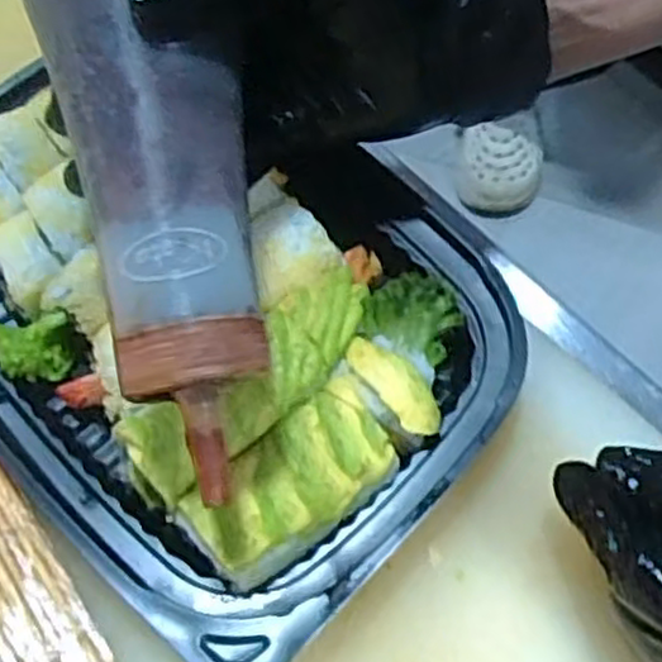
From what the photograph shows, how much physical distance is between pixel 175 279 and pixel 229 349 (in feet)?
0.079

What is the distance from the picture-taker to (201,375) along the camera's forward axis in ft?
0.763

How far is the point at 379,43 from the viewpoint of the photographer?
0.925 ft

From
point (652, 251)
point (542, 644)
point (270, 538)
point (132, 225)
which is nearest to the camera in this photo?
point (132, 225)

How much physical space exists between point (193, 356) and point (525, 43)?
16.0cm

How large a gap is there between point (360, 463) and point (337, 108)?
0.122m

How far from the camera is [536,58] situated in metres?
0.302

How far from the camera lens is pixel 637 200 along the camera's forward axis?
130.2cm

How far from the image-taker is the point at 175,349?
0.232 metres

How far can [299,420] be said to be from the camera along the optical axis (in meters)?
0.303

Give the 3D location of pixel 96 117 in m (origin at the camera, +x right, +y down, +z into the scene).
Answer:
(-0.065, -0.059, 0.238)

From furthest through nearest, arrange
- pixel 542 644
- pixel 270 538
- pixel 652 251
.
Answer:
pixel 652 251
pixel 542 644
pixel 270 538

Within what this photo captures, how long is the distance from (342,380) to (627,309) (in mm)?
1066

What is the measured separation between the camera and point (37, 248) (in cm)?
32.7

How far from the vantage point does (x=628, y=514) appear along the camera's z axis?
0.270 m

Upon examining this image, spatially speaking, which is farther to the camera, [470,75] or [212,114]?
[470,75]

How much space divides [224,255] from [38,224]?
0.124 metres

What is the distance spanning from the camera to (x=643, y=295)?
1.290 meters

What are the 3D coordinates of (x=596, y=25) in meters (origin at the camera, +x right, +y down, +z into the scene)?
(0.093, -0.107, 0.306)

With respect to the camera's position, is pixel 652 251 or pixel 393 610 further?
pixel 652 251

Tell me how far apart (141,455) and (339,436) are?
0.067 metres

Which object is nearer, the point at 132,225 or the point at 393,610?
the point at 132,225

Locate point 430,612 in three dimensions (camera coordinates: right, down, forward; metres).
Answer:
(0.035, 0.098, 0.316)
